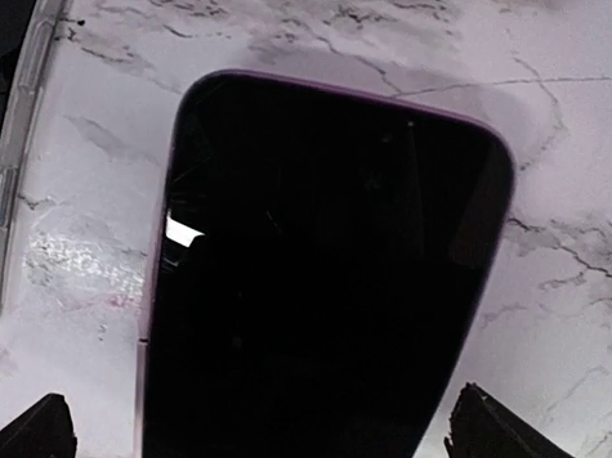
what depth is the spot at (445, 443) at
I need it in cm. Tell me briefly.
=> Looking through the camera, the spot at (445, 443) is about 12.1 cm away.
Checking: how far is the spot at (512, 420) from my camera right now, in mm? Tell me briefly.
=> In camera coordinates, the spot at (512, 420) has a depth of 81 mm.
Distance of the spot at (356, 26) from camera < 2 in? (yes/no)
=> no
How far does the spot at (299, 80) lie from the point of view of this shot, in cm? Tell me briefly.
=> Relative to the camera, the spot at (299, 80) sits at a depth of 10.3 cm.
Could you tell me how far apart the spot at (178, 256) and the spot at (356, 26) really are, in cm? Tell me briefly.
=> A string stretched from the spot at (178, 256) to the spot at (356, 26) would measure 6.8 cm.
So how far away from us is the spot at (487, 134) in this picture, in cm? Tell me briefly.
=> The depth of the spot at (487, 134) is 8.1 cm.
